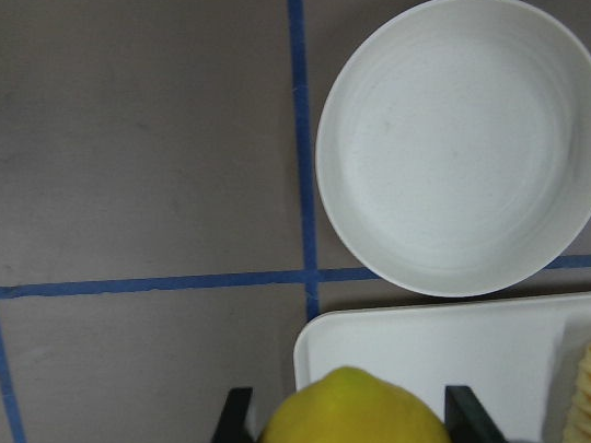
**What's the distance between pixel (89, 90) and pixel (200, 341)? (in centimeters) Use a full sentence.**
The Euclidean distance from pixel (89, 90) to pixel (200, 341) measures 19.5 cm.

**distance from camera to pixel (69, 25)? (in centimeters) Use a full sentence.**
In camera coordinates, pixel (69, 25) has a depth of 33.0 cm.

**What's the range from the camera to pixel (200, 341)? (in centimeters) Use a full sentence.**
From where the picture was taken, pixel (200, 341) is about 38.8 cm away.

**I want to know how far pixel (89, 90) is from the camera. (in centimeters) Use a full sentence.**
The camera is separated from pixel (89, 90) by 34.1 cm.

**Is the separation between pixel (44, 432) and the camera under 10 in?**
no

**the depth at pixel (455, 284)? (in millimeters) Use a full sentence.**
Pixel (455, 284) has a depth from the camera of 361 mm.

